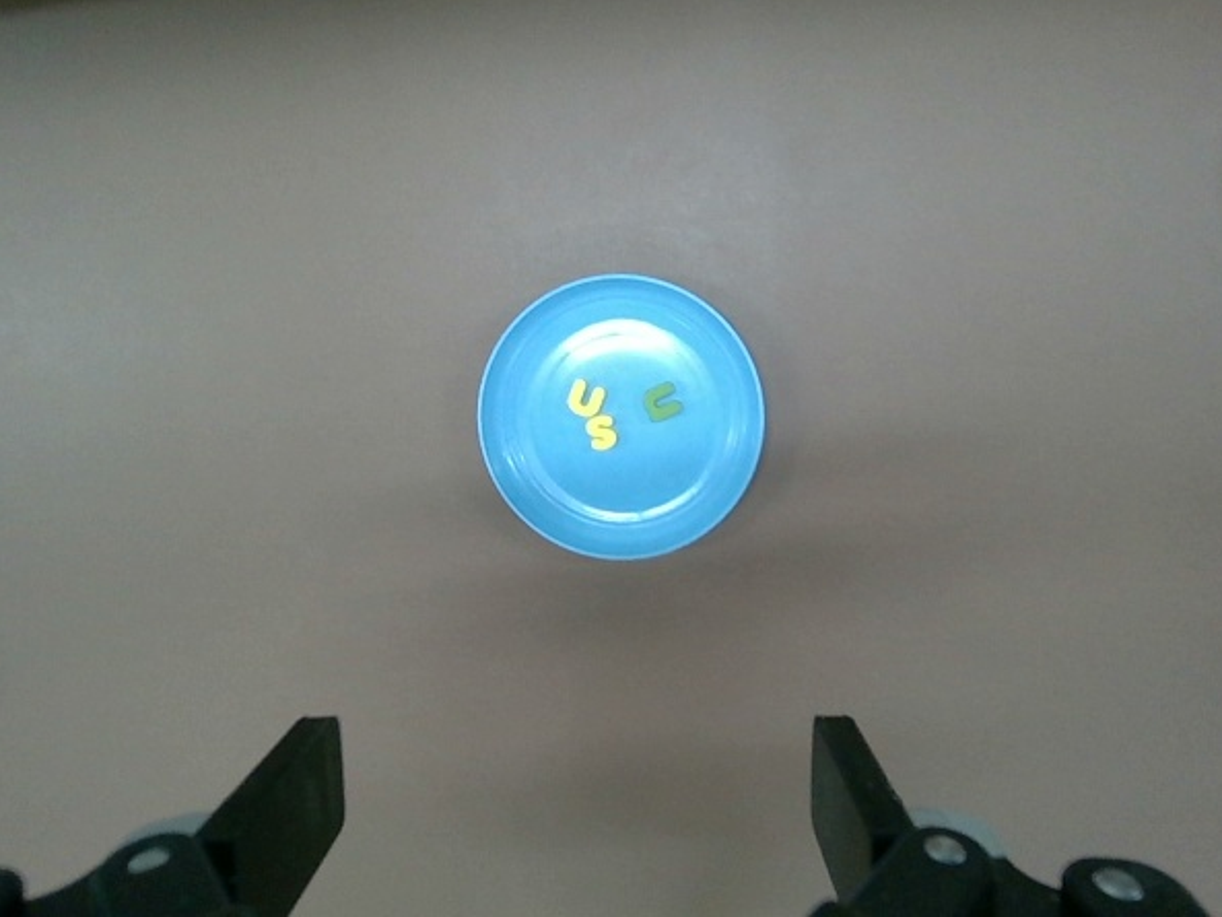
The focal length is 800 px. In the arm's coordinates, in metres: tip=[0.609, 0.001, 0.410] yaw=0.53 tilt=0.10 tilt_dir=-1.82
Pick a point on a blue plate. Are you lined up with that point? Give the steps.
Blue plate: pixel (621, 413)
Going straight down, the gripper lands at: (656, 429)
Offset right in the picture ≈ -0.023 m
Offset up in the picture ≈ 0.011 m
Picture right, in the arm's axes = (cos(yaw), sin(yaw)) = (cos(0.53), sin(0.53)) = (0.863, 0.506)
Picture up, in the arm's axes = (-sin(yaw), cos(yaw)) = (-0.506, 0.863)
Move = offset right * picture right + offset up * picture up = -0.023 * (0.863, 0.506) + 0.011 * (-0.506, 0.863) = (-0.025, -0.002) m
Goal = tip + move = (0.609, 0.001) + (-0.025, -0.002) = (0.584, -0.001) m
Distance to move = sqrt((-0.025)^2 + (-0.002)^2) = 0.025 m
Lined up (within 0.02 m)? 0.025 >= 0.02, so no
